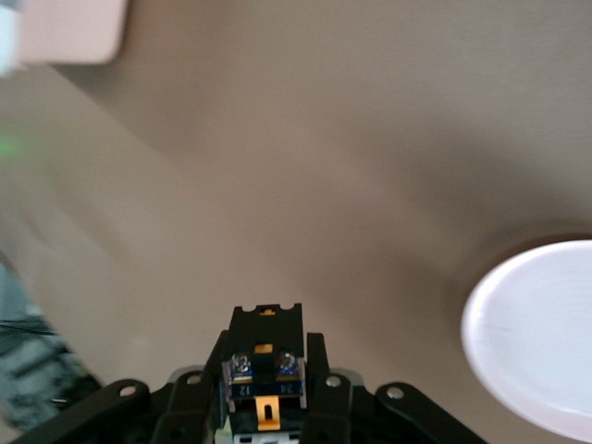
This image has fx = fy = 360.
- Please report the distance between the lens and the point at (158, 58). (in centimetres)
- Roughly 44.2 centimetres from the viewpoint.
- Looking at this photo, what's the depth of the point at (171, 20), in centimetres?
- About 41.7 centimetres.
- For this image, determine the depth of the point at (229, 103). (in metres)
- 0.409 metres.
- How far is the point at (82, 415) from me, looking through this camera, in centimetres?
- The camera is 9.9 centimetres from the point at (82, 415).
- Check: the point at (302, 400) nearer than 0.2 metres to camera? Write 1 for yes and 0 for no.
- 1
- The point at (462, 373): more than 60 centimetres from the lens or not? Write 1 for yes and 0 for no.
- 0
